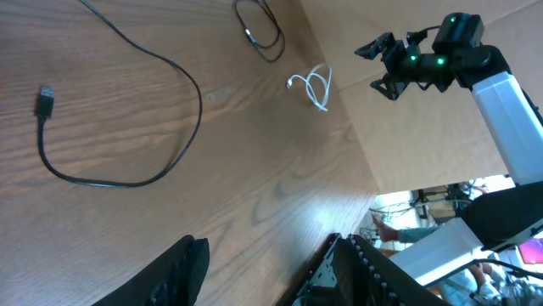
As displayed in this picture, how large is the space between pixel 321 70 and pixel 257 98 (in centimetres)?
35.7

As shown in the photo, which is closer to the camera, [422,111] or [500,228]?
[500,228]

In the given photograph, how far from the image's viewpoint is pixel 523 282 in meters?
1.52

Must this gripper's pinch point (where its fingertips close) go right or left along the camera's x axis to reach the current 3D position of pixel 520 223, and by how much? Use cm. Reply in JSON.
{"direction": "right", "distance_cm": 31.7}

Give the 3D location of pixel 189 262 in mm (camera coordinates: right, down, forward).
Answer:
(-27, 35, 88)

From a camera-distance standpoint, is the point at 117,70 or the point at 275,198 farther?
the point at 275,198

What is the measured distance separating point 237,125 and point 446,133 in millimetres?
632

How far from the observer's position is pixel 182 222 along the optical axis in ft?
1.43

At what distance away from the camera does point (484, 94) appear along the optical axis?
0.43 m

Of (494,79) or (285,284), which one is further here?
(285,284)

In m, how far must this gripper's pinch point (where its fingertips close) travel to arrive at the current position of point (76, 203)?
0.35

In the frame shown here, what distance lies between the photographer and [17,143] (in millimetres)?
315

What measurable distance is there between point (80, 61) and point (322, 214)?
59.0 centimetres

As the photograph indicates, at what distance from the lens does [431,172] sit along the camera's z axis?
0.87m

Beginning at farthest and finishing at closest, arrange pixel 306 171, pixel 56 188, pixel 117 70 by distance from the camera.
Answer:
pixel 306 171
pixel 117 70
pixel 56 188

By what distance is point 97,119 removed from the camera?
1.252ft

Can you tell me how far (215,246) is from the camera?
1.536 ft

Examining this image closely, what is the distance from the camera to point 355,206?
2.775 ft

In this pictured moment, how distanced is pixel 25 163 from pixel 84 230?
0.10 m

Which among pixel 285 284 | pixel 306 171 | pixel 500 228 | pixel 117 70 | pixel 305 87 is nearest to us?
pixel 500 228

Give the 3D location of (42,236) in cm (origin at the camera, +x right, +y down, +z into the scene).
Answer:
(-26.4, 9.5, 31.2)

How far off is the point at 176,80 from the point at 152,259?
29.9 centimetres

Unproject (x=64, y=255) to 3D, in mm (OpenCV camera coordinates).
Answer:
(-247, 120, 322)

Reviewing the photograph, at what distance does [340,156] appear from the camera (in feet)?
2.78

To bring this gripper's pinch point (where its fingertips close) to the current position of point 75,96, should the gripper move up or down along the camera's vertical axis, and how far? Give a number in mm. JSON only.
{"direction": "up", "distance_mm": 110}

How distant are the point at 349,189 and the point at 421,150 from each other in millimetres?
261

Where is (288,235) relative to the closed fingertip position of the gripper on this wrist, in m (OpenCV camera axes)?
(0.032, 0.146, 0.506)
